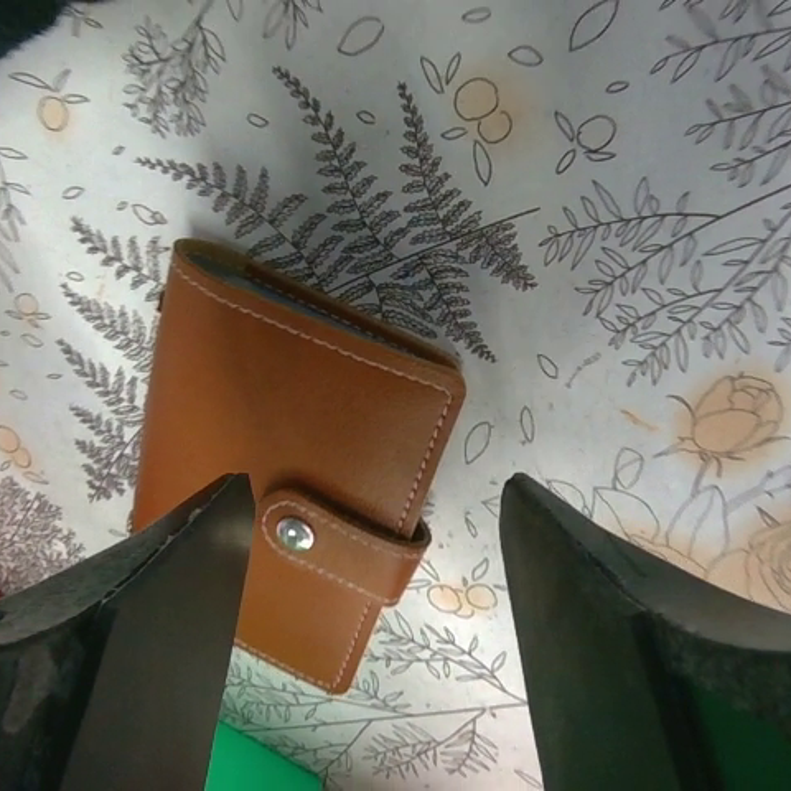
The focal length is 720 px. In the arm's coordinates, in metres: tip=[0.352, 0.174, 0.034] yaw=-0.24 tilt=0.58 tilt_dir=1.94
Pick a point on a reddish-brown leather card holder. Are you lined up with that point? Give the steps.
Reddish-brown leather card holder: pixel (305, 396)
Spot straight below the gripper: (393, 464)
Error right in the picture ≈ -0.020 m
Error up in the picture ≈ 0.014 m
Picture right, in the arm's axes = (cos(yaw), sin(yaw)) = (cos(-0.24), sin(-0.24)) = (0.971, -0.238)
Picture up, in the arm's axes = (-sin(yaw), cos(yaw)) = (0.238, 0.971)
Move = error right * picture right + error up * picture up = -0.020 * (0.971, -0.238) + 0.014 * (0.238, 0.971) = (-0.016, 0.018) m
Goal = tip + move = (0.352, 0.174) + (-0.016, 0.018) = (0.336, 0.192) m
Length of the move = sqrt((-0.016)^2 + 0.018^2) = 0.024 m
Lined up (within 0.02 m)? 0.024 >= 0.02, so no
